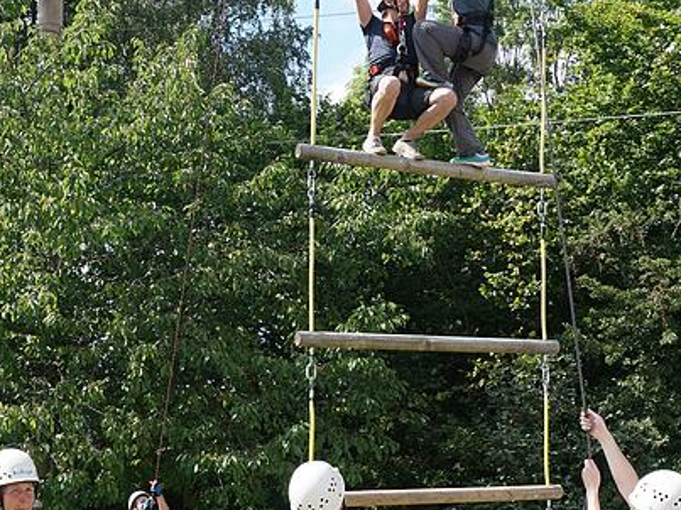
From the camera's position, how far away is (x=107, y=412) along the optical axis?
12.2m

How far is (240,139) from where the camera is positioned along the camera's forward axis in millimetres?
14371

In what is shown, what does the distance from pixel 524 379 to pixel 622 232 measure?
223 centimetres

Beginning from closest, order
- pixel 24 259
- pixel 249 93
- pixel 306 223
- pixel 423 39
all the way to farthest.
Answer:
pixel 423 39 < pixel 24 259 < pixel 306 223 < pixel 249 93

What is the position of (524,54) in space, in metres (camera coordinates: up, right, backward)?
(4.41, 4.05, -29.67)

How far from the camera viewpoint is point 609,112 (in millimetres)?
18061

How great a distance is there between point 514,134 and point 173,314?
23.7 ft

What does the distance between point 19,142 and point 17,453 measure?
8.53 m

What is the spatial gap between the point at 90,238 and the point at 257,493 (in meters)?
2.95

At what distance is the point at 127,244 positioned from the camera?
12.7 meters

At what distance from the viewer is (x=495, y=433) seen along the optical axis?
16030mm

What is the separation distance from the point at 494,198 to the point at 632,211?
1.80 meters

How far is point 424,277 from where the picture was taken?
1802 centimetres

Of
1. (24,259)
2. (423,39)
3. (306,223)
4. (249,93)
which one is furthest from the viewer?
(249,93)

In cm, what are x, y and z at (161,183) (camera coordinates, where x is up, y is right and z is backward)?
(70, -175, -1303)

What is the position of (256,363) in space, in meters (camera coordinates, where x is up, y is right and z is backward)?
(-1.05, -0.82, -12.95)

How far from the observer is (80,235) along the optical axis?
11.7m

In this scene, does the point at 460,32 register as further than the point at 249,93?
No

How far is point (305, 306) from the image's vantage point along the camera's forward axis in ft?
44.6

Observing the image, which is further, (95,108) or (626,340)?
(626,340)

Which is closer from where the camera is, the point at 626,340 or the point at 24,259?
the point at 24,259

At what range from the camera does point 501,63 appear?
29.6 meters

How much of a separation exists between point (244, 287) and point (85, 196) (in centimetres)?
202
